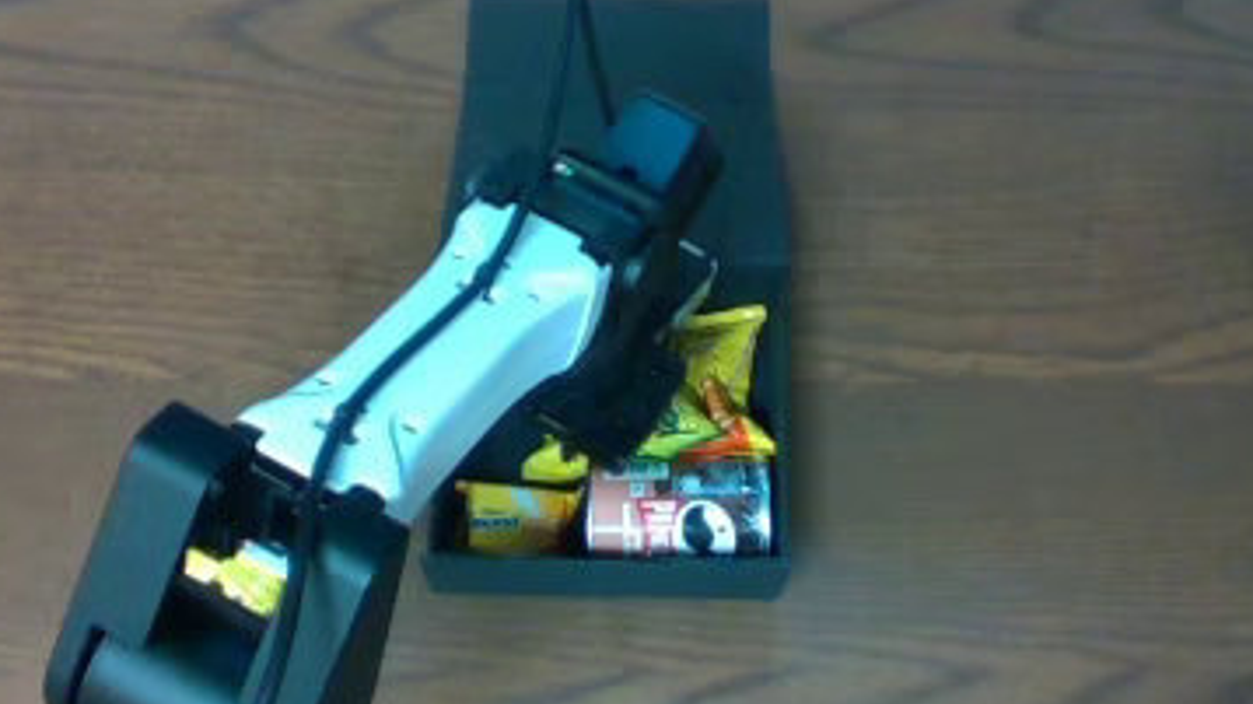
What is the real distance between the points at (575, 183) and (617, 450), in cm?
19.1
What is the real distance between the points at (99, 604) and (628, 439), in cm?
35.3
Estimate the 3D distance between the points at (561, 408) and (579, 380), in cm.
4.8
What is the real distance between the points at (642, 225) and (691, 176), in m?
0.108
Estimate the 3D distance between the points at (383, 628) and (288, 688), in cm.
4.0
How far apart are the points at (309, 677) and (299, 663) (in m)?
0.005
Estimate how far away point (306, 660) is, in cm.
49.9
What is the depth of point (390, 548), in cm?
49.4
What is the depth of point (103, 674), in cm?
52.2
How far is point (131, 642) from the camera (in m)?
0.515
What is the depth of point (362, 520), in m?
0.500
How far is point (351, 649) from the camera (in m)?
0.504
